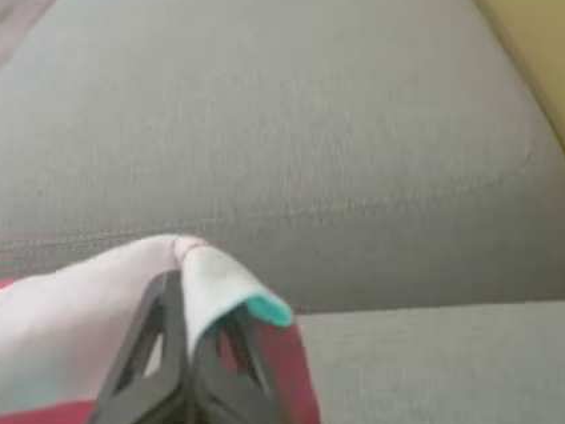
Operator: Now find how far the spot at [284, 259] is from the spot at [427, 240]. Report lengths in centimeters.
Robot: 9.1
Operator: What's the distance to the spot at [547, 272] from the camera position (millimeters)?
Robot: 455
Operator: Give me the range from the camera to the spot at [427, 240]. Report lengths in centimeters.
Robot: 43.7
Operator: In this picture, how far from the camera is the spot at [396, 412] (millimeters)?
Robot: 250
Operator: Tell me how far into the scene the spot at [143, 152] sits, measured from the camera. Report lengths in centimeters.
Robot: 49.0
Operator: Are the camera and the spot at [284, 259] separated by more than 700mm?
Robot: No.
